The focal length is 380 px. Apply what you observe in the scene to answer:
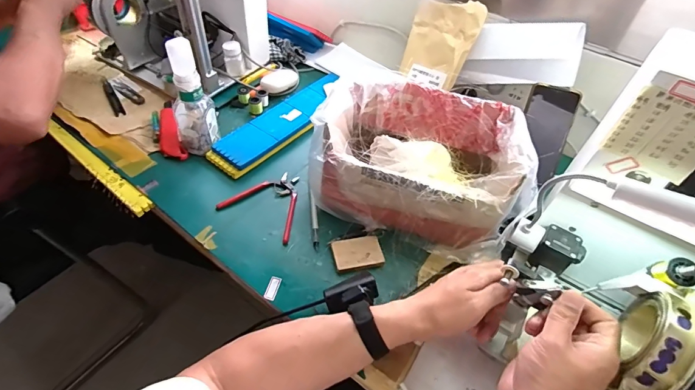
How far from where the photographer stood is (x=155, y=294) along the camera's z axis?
1.116 metres

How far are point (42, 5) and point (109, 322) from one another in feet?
2.756

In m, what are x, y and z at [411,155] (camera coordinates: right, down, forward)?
(0.102, -0.065, 0.608)

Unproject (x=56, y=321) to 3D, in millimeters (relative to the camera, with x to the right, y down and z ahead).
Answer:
(-767, 333, 972)

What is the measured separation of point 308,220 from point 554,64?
1.675 ft

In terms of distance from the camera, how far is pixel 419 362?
0.482 metres

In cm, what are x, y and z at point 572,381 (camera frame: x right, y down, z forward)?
(19.7, 16.3, 34.4)

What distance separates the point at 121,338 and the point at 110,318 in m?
0.069

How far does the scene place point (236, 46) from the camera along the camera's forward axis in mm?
792

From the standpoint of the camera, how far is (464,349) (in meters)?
0.493

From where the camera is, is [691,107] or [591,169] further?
[591,169]

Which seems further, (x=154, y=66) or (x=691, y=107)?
(x=154, y=66)

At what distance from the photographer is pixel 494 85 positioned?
0.746m

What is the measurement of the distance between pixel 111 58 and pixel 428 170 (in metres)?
0.750

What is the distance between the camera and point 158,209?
1.943 ft

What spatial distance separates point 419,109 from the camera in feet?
1.979

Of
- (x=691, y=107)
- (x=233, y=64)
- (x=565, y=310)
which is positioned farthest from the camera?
(x=233, y=64)

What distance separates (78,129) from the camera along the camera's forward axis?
665mm

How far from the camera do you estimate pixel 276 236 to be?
0.587 m

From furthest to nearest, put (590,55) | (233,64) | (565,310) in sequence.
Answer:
1. (233,64)
2. (590,55)
3. (565,310)

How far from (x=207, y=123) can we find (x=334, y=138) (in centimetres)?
25.8

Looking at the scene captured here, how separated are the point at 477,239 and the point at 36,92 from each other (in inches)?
25.83

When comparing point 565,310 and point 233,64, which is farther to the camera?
point 233,64
